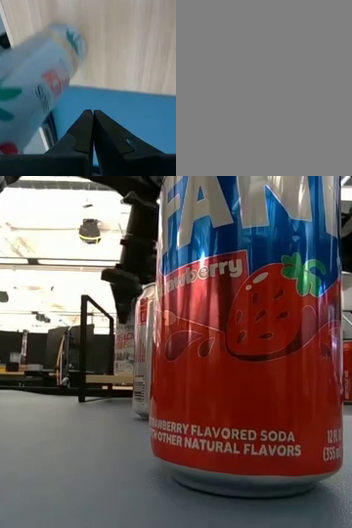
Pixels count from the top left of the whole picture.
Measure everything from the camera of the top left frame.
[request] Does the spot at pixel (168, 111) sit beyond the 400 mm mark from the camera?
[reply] Nope
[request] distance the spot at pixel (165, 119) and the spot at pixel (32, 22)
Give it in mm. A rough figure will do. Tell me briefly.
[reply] It's about 222 mm.
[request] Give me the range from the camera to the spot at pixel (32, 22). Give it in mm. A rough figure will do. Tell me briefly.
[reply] About 185 mm.
